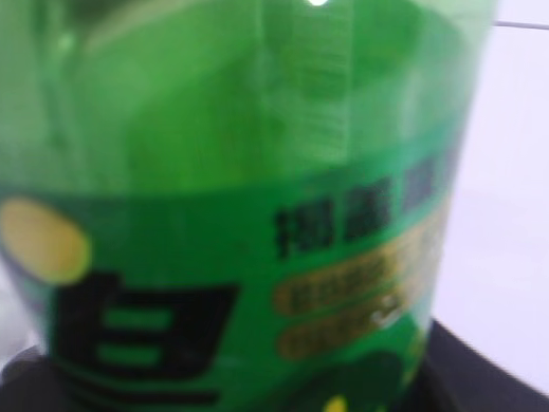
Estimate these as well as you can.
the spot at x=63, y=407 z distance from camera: 0.068m
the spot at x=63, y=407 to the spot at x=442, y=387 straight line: 0.052m
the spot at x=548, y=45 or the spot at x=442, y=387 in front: The spot at x=442, y=387
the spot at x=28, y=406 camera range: 0.068m
